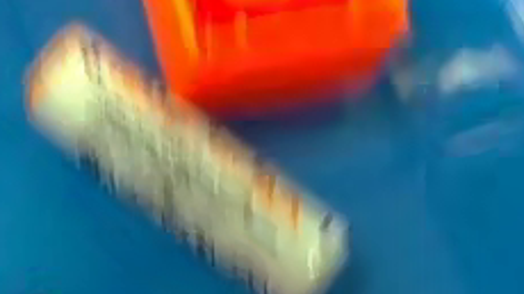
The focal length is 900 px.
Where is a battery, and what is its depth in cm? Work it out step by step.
Location: (153, 151)
Edges: (153, 213), (215, 129)
Apparent size = √((215 − 153)² + (213 − 129)²) = 104 px
Physical size ≈ 1.4 cm
Distance from the camera = focal length × physical size / apparent size = 900 × 1.4 / 104 = 12.1 cm
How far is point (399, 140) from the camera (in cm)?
13.1
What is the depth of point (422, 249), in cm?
12.8
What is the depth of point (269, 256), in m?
0.119
